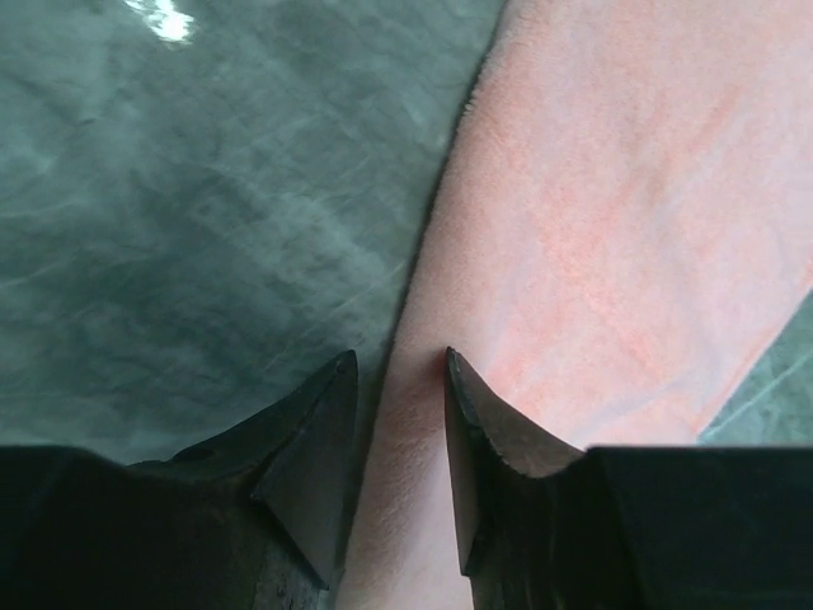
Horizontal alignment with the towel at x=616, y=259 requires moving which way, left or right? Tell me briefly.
Right, I think.
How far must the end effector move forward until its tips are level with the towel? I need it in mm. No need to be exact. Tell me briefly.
Looks like 57 mm.
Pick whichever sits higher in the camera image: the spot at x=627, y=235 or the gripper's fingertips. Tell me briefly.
In the camera image, the spot at x=627, y=235 appears higher than the gripper's fingertips.
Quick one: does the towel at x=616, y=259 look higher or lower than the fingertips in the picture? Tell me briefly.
The towel at x=616, y=259 is higher in the picture.
